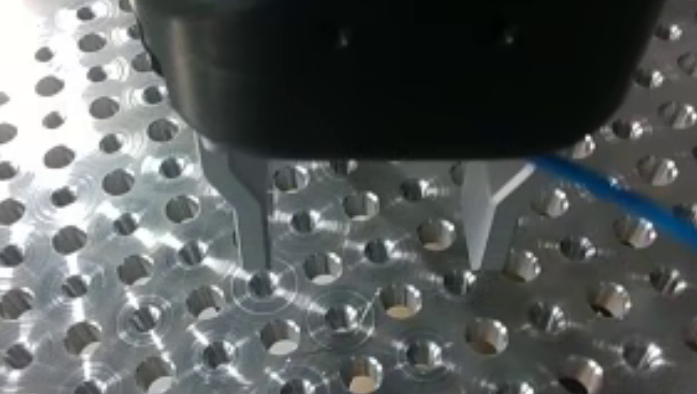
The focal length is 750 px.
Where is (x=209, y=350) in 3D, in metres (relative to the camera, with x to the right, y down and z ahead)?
(-0.031, 0.034, 0.166)

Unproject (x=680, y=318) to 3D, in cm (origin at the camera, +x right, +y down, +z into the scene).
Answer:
(7.1, 2.6, 16.5)

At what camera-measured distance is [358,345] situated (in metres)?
0.164

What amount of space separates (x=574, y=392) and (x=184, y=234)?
0.096 m

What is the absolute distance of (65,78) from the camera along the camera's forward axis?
0.220 meters

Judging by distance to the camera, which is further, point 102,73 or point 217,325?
point 102,73

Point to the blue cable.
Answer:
(683, 234)

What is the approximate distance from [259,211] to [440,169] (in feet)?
0.192

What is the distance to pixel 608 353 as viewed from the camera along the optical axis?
0.528ft

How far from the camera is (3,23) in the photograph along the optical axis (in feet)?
0.772

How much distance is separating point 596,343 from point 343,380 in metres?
0.054

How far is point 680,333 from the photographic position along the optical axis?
0.163 metres

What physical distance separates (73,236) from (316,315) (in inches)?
2.60

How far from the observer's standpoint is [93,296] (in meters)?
0.174

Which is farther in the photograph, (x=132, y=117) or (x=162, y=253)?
(x=132, y=117)

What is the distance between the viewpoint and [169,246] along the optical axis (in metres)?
0.182

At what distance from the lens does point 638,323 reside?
165 millimetres

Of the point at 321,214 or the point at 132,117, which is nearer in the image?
the point at 321,214
